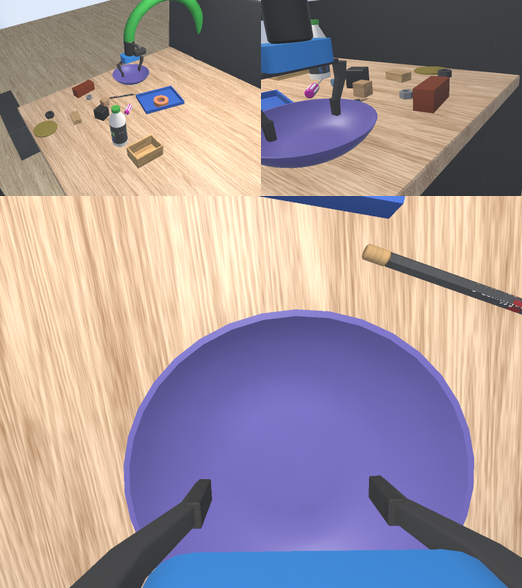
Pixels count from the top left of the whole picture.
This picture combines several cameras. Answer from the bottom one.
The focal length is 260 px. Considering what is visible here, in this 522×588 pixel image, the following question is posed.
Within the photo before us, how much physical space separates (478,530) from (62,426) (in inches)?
11.38

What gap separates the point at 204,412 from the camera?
0.156m

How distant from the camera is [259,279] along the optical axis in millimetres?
154

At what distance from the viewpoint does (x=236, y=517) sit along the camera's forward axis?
0.174 m

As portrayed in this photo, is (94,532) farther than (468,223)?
Yes

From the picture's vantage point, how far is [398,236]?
0.486ft

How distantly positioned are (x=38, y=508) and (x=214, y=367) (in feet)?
0.546

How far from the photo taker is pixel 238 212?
0.148m

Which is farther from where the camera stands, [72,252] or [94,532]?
[94,532]

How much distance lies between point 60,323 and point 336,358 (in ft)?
0.549

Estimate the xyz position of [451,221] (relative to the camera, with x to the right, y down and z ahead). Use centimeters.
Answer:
(10.7, -9.6, 14.6)

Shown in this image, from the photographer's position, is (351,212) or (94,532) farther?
(94,532)

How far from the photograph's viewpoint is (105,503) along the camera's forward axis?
0.181 m

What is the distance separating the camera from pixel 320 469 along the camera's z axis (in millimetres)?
169

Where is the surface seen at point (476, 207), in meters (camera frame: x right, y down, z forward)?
(0.120, -0.102, 0.145)

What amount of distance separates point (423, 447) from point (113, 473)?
195 millimetres

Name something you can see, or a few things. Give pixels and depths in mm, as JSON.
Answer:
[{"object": "pencil", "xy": [442, 278], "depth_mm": 144}, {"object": "bowl", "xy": [298, 436], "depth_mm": 166}]

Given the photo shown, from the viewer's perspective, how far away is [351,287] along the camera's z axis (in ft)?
0.503
